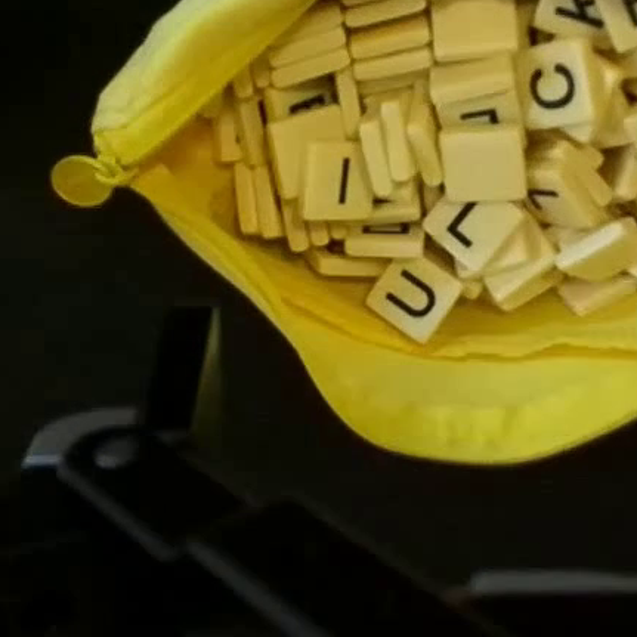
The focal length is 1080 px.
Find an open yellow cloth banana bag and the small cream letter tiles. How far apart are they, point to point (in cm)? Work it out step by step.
Open yellow cloth banana bag: pixel (484, 414), depth ≈ 25.1 cm
Small cream letter tiles: pixel (484, 161), depth ≈ 24.8 cm
Difference in the image plane ≈ 5.8 cm
Depth difference = 25.1 − 24.8 = 0.3 cm
Distance = √(difference in the image plane² + depth difference²) = √(5.8² + 0.3²) = 5.8 cm
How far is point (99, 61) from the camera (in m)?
0.290
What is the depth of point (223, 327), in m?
0.321
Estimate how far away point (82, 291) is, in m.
0.322
